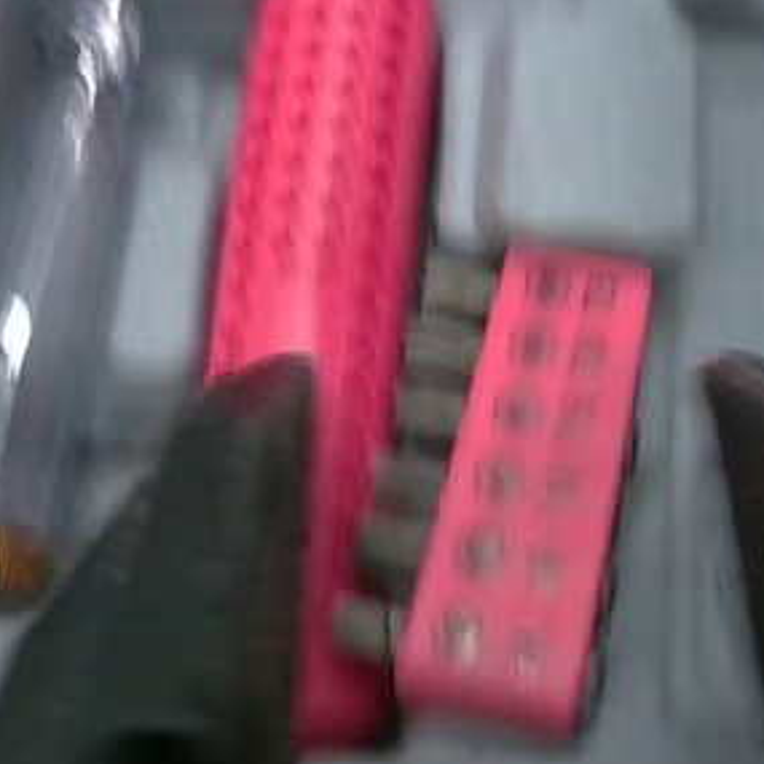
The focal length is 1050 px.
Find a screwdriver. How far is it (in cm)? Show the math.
Position in the image: (333, 148)
Edge pixels: (222, 229), (420, 244)
Apparent size = sqrt((420 - 222)^2 + (244 - 229)^2) = 199 px
True size: about 2.2 cm
Distance from the camera = focal length * true size / apparent size = 1050 * 2.2 / 199 = 11.6 cm
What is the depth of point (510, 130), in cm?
11.9
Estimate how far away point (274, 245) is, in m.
0.109
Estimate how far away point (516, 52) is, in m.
0.123
